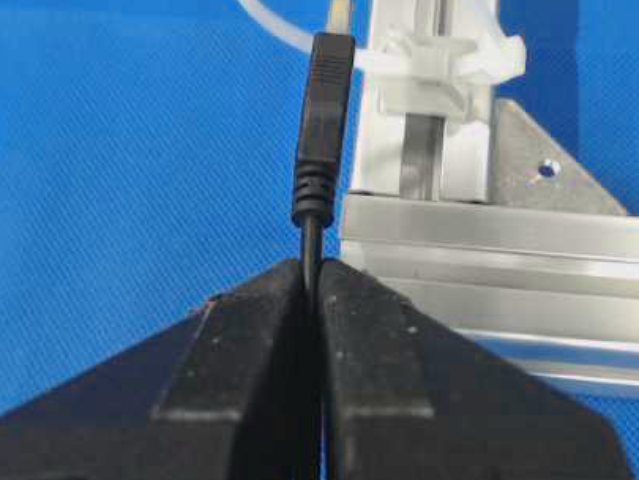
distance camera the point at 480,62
About 21.6 cm.
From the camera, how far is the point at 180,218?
Its depth is about 24.6 cm.
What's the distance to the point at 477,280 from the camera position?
I'd say 20.8 cm.
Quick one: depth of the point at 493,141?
Depth: 22.1 cm.
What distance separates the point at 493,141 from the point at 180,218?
About 7.7 cm.
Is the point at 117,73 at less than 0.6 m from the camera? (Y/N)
Y
